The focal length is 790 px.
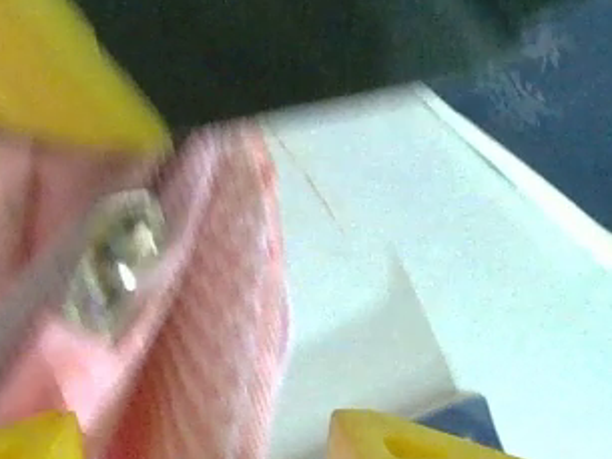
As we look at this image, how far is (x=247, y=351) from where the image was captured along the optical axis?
10.1 cm

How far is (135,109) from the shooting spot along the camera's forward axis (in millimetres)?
80

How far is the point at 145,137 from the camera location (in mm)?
82

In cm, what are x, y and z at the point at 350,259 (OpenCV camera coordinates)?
(1.8, 1.2, 34.5)

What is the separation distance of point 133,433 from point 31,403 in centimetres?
1.7

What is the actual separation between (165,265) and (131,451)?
0.083 ft

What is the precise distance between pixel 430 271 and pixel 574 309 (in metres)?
0.077

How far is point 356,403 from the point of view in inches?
13.09

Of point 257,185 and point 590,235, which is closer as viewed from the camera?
point 257,185

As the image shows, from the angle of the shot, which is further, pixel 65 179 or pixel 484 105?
pixel 484 105

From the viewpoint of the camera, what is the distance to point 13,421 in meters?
0.087

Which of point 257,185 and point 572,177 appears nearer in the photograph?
point 257,185

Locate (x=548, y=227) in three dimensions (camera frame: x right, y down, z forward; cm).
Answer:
(11.3, -0.2, 39.4)

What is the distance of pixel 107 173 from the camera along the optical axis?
0.097 m

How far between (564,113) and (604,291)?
87 millimetres

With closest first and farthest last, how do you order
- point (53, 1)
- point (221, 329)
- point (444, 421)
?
point (53, 1) < point (221, 329) < point (444, 421)

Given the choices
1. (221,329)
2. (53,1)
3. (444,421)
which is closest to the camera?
(53,1)

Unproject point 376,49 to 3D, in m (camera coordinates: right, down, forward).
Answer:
(0.006, -0.017, 0.074)

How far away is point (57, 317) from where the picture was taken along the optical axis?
0.089m

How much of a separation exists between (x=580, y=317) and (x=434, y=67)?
0.340 metres

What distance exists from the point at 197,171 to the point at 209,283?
15 millimetres

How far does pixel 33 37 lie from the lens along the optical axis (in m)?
0.079

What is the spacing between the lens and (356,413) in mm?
93
